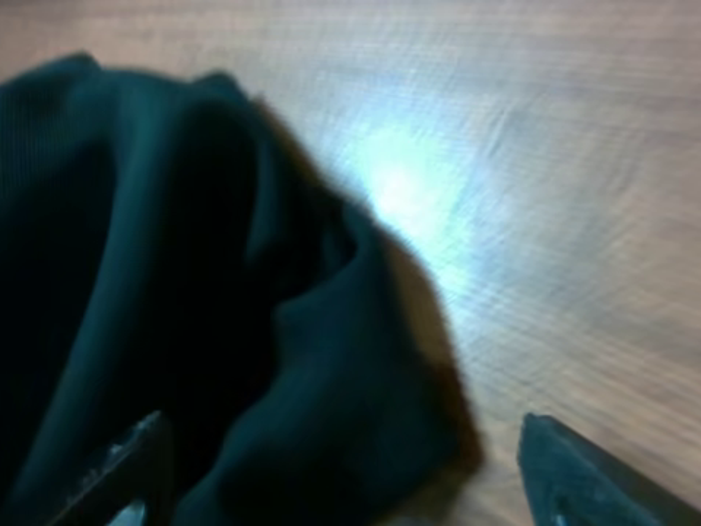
fingertip centering move for the black fabric seen at (138, 278) (millimeters; use signs: + is right and down): -59, -15
forward gap from fingertips along the gripper's pointing direction to the black fabric seen at (138, 278) (millimeters): 40
